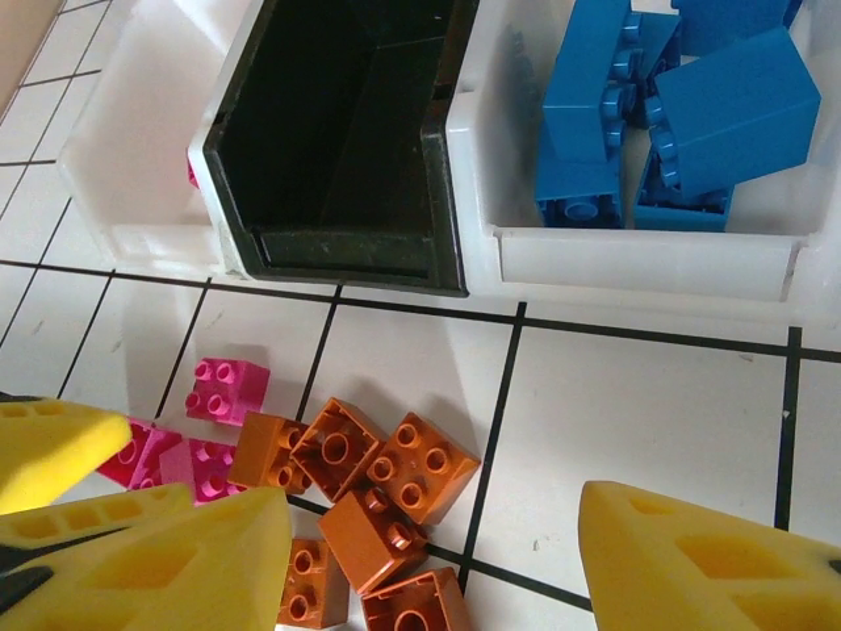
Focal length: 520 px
Question: Should a rope on the blue brick seen at column 576, row 193 be pulled rightwards to centre it in the frame?
Answer: No.

Question: To help a person at the camera spot the orange lego seen at column 422, row 467, should I tell them it's left or right of the blue brick seen at column 576, row 193?
Answer: Left.

